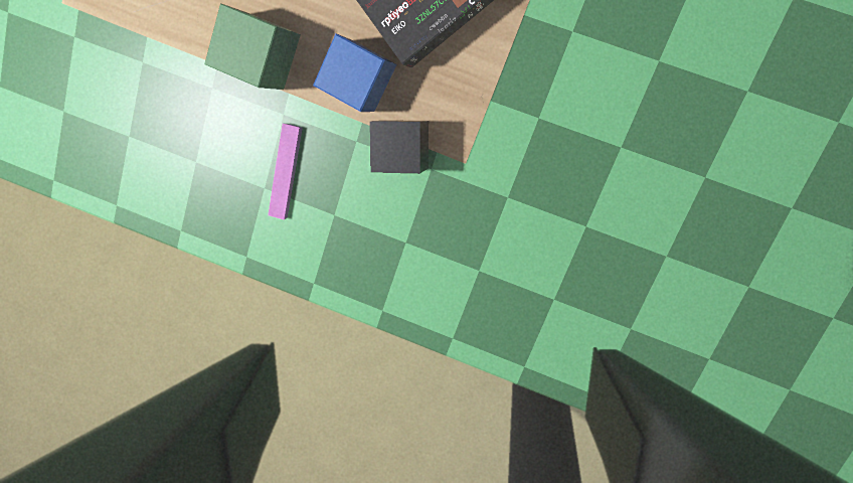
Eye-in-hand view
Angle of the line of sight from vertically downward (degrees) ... 17
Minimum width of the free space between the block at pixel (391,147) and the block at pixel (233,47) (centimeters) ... 6.5
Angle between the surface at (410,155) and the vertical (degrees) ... 90
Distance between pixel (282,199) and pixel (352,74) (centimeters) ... 9.8
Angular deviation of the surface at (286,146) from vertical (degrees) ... 90
